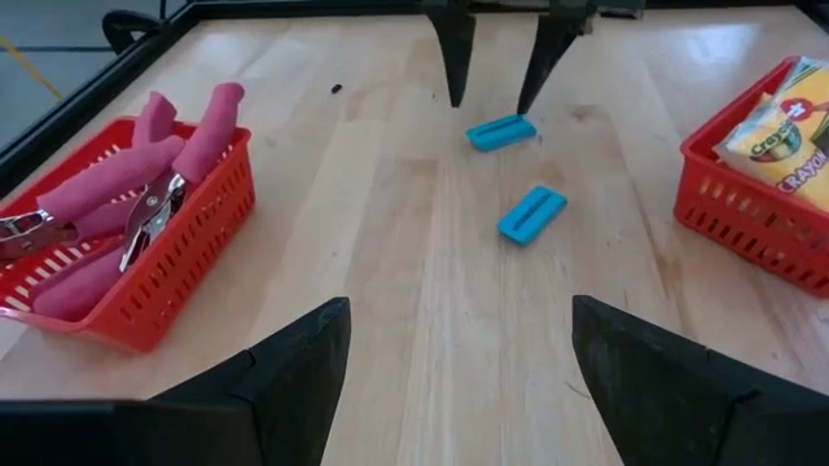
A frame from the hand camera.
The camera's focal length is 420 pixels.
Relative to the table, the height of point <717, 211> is 1.0 in.
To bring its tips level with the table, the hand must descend 4.4 in.
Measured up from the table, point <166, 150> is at 2.7 in.
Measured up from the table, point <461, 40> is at 2.6 in.
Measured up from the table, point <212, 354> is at 0.0 in.
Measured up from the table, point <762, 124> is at 3.0 in.
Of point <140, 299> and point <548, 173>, point <548, 173> is lower.
